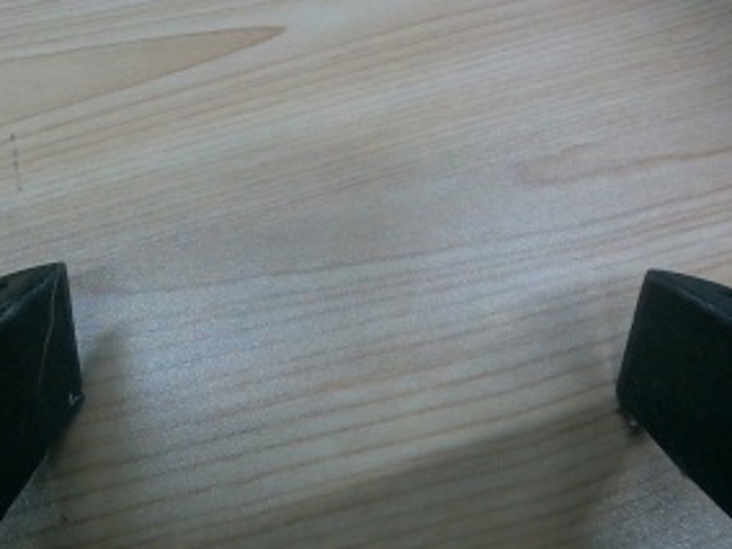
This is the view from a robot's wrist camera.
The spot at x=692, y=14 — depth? Close to 14.3 centimetres.
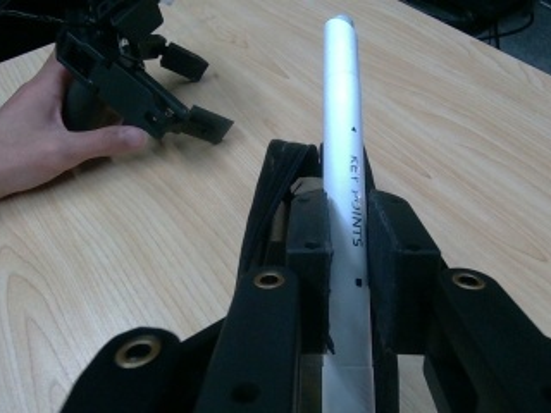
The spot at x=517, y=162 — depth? Close to 28.6 centimetres.
